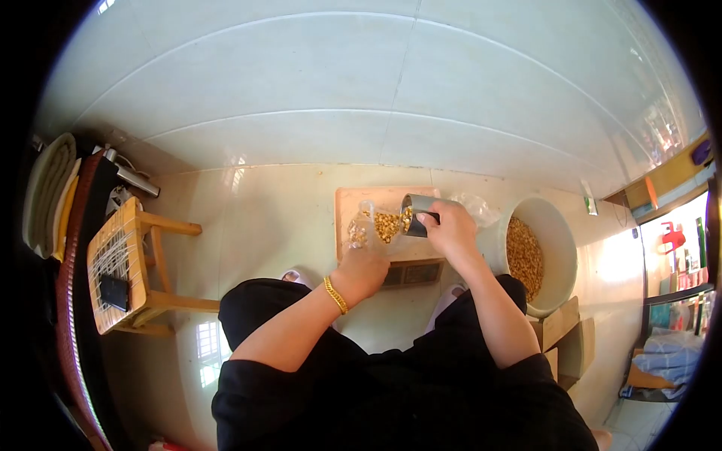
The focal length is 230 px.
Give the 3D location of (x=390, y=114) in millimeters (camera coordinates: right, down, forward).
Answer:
(62, -325, 585)

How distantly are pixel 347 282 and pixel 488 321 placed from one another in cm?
22.5

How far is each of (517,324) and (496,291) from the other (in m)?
0.065

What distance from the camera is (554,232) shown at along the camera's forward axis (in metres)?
0.561

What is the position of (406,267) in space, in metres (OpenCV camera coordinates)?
(0.117, 0.107, 0.692)

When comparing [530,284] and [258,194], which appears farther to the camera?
[258,194]

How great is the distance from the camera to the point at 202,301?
0.666 metres

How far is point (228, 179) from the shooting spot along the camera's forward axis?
2.532 feet

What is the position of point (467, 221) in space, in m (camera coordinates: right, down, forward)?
(0.158, -0.016, 0.349)

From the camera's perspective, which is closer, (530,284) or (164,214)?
(530,284)

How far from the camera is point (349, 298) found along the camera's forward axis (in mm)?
301

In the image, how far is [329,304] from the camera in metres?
0.289

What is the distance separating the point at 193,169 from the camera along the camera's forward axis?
0.750m

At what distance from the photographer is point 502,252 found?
48.5cm

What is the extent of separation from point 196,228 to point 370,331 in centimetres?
71.2

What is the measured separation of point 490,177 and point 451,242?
757 mm

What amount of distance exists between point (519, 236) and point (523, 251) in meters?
0.055

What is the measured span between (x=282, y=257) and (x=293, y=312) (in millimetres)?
513

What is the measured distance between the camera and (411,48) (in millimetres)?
371

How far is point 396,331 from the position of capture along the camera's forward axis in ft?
2.300
